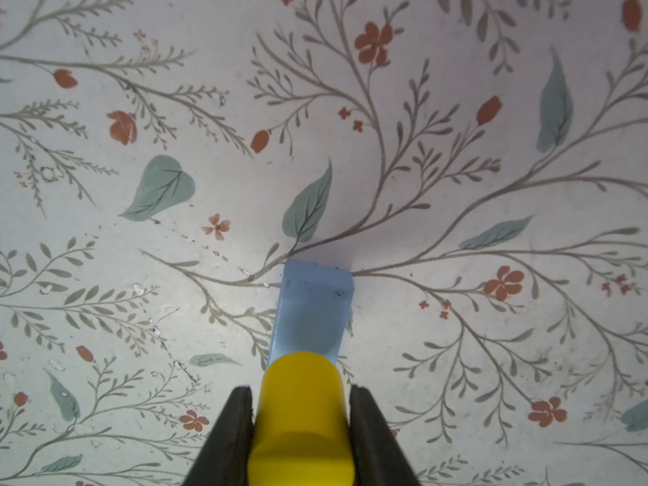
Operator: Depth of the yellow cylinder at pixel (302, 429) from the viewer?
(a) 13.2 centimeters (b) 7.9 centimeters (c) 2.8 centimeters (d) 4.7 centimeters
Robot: b
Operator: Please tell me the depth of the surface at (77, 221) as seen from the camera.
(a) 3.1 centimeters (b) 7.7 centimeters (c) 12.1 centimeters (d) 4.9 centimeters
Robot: c
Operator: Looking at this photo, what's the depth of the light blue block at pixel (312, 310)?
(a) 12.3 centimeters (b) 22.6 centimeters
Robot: a
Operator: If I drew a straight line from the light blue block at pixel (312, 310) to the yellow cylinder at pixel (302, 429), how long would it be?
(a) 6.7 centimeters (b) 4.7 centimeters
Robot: b
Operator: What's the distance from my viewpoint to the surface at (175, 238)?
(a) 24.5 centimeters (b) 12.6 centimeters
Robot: b
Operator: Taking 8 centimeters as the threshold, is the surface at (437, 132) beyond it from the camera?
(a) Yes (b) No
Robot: a
